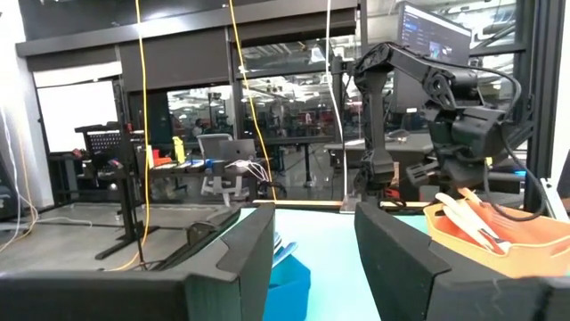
[INFO] camera depth of pixel 282,17: 3.2 m
[INFO] pixel 455,136 camera range: 0.5 m
[INFO] pixel 168,170 camera depth: 2.3 m
[INFO] pixel 138,115 distance to camera: 3.8 m
[INFO] depth at pixel 77,110: 3.6 m
[INFO] est. distance pixel 255,275 to pixel 138,115: 4.3 m
[INFO] farther from viewpoint pixel 468,43 vs pixel 255,275: Pixel 468,43
